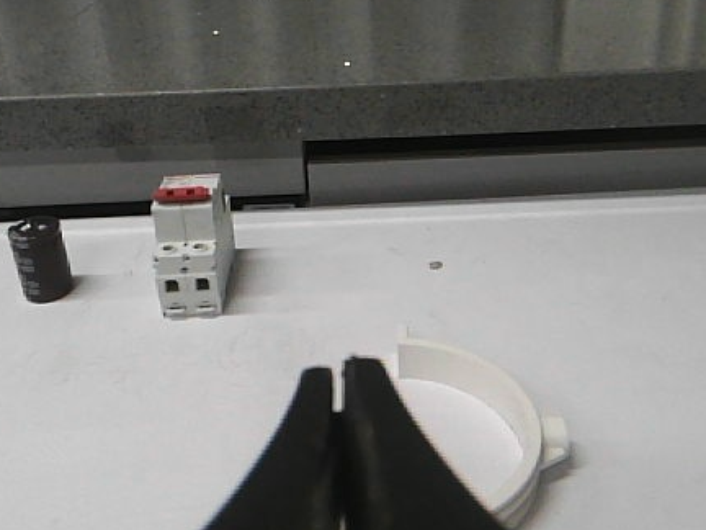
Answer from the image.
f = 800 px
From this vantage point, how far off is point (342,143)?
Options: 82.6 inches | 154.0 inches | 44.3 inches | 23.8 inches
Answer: 23.8 inches
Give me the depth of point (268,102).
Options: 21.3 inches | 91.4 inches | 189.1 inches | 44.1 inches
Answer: 21.3 inches
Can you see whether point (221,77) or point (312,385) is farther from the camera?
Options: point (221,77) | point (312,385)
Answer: point (221,77)
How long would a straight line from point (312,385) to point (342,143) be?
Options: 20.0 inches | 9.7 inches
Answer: 20.0 inches
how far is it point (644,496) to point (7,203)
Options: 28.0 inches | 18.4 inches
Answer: 18.4 inches
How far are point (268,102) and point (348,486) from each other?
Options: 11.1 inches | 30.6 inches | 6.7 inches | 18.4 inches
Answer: 18.4 inches
